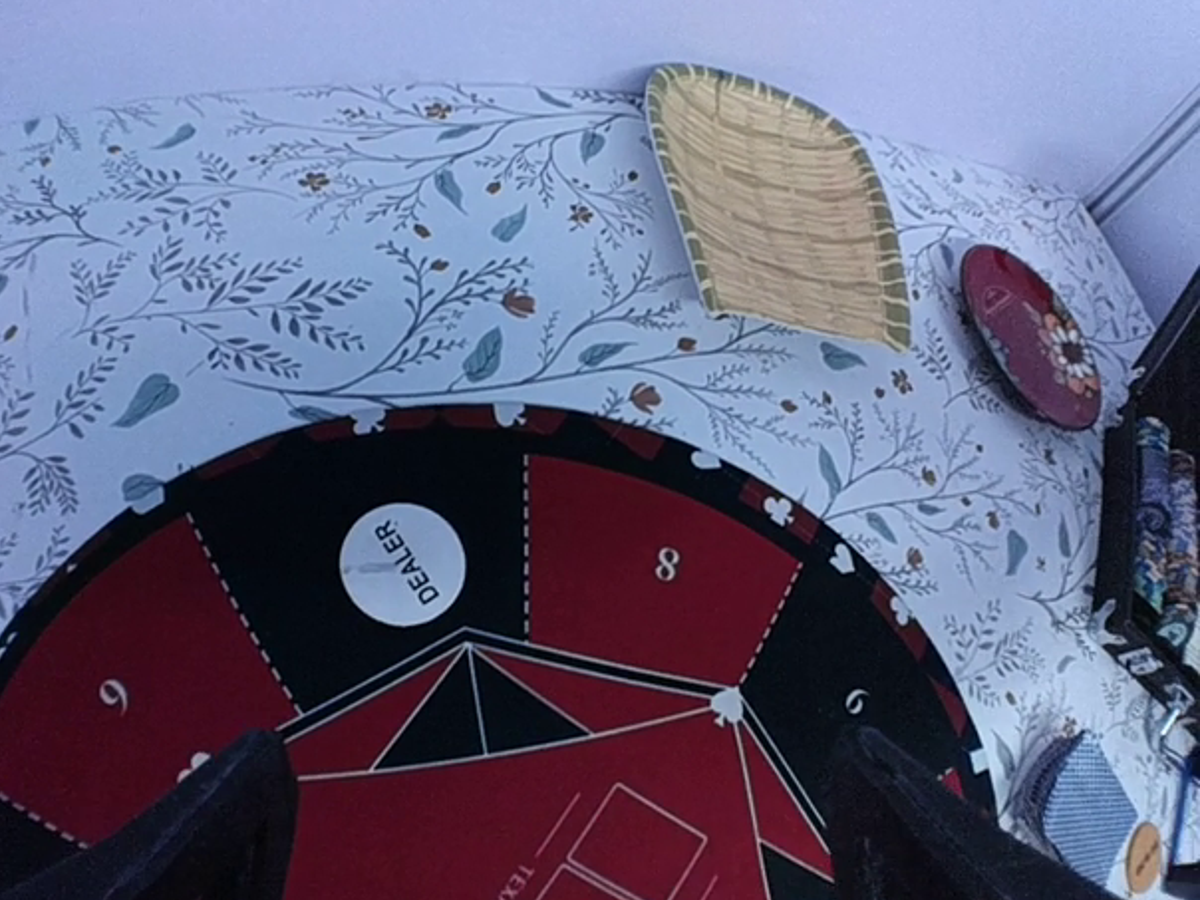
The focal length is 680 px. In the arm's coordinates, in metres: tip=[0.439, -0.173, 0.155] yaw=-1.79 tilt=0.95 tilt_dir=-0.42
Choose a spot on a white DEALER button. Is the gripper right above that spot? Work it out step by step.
White DEALER button: pixel (404, 567)
Where the gripper would land: (455, 761)
Error right in the image: about -0.022 m
Error up in the image: about 0.070 m
Image right, in the arm's axes = (cos(yaw), sin(yaw)) = (cos(-1.79), sin(-1.79)) = (-0.217, -0.976)
Image up, in the arm's axes = (-sin(yaw), cos(yaw)) = (0.976, -0.217)
Move = error right * image right + error up * image up = -0.022 * (-0.217, -0.976) + 0.070 * (0.976, -0.217) = (0.073, 0.006) m
Target = tip + move = (0.439, -0.173) + (0.073, 0.006) = (0.512, -0.167) m
Length of the move = sqrt(0.073^2 + 0.006^2) = 0.073 m
Lined up (within 0.02 m)? 0.073 >= 0.02, so no
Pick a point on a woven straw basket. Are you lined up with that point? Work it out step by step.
Woven straw basket: pixel (779, 207)
Where the gripper would land: (455, 761)
Error right in the image: about 0.179 m
Error up in the image: about 0.306 m
Image right, in the arm's axes = (cos(yaw), sin(yaw)) = (cos(-1.79), sin(-1.79)) = (-0.217, -0.976)
Image up, in the arm's axes = (-sin(yaw), cos(yaw)) = (0.976, -0.217)
Move = error right * image right + error up * image up = 0.179 * (-0.217, -0.976) + 0.306 * (0.976, -0.217) = (0.260, -0.241) m
Target = tip + move = (0.439, -0.173) + (0.260, -0.241) = (0.699, -0.414) m
Length of the move = sqrt(0.260^2 + (-0.241)^2) = 0.355 m
Lined up (within 0.02 m)? 0.355 >= 0.02, so no
